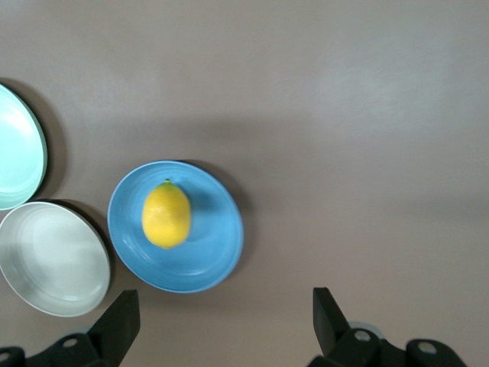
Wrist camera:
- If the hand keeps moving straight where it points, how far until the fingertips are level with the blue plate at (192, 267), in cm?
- 26.4 cm.
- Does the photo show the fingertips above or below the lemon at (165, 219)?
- Below.
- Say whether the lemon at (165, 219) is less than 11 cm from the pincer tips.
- No.
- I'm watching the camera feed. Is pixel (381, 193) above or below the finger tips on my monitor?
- Above.
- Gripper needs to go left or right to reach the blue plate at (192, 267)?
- Left.
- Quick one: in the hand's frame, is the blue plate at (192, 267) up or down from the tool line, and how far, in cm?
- 9.3 cm down.
